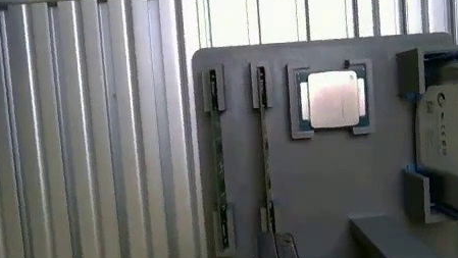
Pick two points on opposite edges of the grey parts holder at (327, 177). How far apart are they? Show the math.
True span ~ 17.2 cm
Edges: (201, 169), (413, 155)
Span in pixels = sqrt((413 - 201)**2 + (169 - 155)**2) = 212 px
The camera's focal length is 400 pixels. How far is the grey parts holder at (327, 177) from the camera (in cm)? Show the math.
Depth = focal length * true span / span in pixels = 400 * 17.2 / 212 = 32.5 cm
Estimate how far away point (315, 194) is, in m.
0.322
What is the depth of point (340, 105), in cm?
30.4
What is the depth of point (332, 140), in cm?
31.9
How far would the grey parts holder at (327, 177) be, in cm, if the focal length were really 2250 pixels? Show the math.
Depth = focal length * true span / span in pixels = 2250 * 17.2 / 212 = 182.5 cm
